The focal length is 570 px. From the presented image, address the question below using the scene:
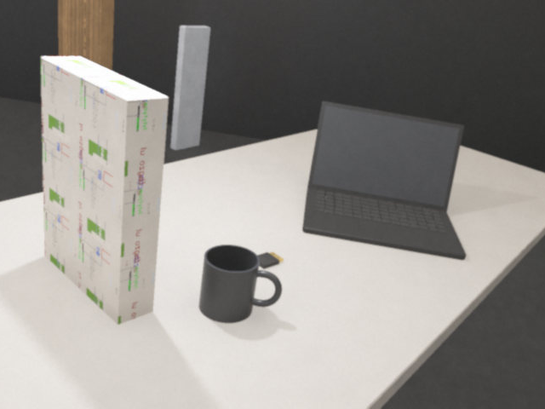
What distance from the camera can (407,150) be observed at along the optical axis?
1206mm

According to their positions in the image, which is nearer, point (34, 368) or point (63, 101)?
point (34, 368)

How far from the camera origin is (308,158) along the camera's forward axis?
4.739 feet

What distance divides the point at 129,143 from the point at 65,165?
0.513 ft

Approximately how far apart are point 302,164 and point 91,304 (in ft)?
2.44

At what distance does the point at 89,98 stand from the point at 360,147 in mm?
678

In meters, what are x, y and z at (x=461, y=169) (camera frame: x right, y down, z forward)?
(0.523, -0.098, 1.551)

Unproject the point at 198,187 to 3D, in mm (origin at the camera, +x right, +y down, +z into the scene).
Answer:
(-151, -34, 1166)

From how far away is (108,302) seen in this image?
73.2cm

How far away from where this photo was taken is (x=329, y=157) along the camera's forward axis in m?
1.22

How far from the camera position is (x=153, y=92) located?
0.65 meters

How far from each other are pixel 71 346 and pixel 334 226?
0.54 metres

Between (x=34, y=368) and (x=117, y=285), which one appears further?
(x=117, y=285)

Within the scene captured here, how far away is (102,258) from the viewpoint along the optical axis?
72.0cm

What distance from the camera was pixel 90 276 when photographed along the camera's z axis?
2.473 ft

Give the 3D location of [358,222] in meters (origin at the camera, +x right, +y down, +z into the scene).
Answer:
(0.168, 0.035, 1.093)

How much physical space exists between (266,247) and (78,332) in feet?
1.19

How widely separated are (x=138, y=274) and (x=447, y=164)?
752mm

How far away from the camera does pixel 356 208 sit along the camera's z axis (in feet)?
3.79

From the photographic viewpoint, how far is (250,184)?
1.22 m
